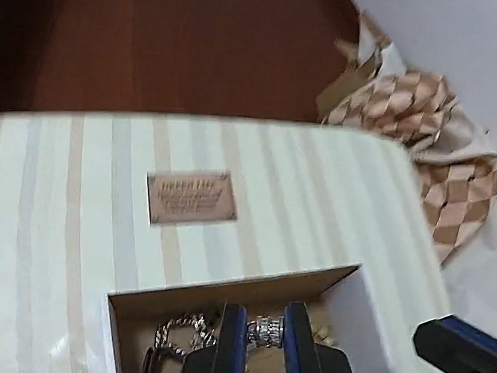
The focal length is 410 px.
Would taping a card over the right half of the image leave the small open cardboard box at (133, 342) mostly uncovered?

Yes

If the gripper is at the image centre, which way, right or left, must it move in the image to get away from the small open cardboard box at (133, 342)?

Right

